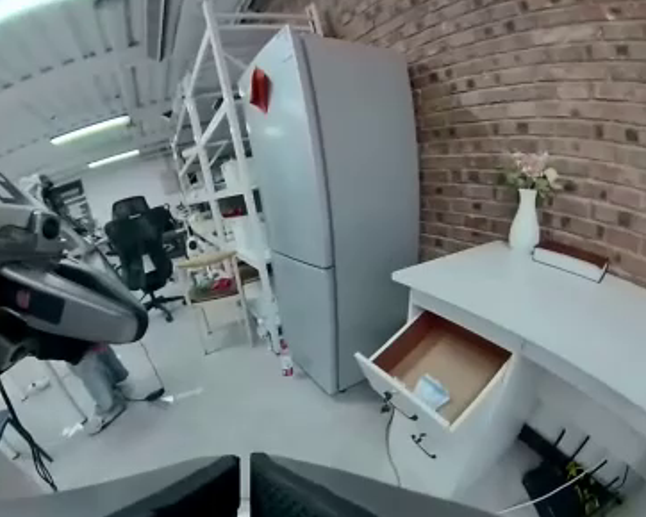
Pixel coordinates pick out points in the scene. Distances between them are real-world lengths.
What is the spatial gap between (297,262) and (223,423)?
0.989 metres

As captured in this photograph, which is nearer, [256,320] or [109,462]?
[109,462]

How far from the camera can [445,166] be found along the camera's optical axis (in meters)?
1.438

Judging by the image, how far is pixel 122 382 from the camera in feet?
4.979

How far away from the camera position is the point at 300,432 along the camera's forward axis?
122.7 centimetres

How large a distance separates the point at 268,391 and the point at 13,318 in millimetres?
1631

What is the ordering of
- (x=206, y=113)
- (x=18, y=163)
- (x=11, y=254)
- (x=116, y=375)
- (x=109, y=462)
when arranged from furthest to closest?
1. (x=18, y=163)
2. (x=206, y=113)
3. (x=116, y=375)
4. (x=109, y=462)
5. (x=11, y=254)

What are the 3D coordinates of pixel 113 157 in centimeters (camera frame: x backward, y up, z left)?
(-471.8, 246.0, 429.5)

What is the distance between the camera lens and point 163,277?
2521mm

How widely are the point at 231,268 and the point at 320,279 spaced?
40.29 inches

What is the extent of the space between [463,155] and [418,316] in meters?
0.890

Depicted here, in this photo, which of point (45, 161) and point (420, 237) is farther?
point (45, 161)

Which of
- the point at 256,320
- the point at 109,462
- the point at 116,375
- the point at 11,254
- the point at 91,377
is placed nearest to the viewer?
the point at 11,254

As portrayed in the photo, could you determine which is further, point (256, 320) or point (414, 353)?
point (256, 320)

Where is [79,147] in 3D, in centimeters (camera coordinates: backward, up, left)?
(-422.7, 273.1, 485.9)

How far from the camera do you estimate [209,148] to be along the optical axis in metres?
2.691

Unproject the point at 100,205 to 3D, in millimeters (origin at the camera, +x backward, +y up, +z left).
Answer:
(-4785, 1446, 4777)

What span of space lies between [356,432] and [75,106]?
20.058 feet

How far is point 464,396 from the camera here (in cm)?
73.4

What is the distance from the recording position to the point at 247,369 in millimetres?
1729

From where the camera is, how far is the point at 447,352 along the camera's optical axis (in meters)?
0.889

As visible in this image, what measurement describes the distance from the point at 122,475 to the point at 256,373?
1.062 m

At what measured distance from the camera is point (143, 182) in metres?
5.328
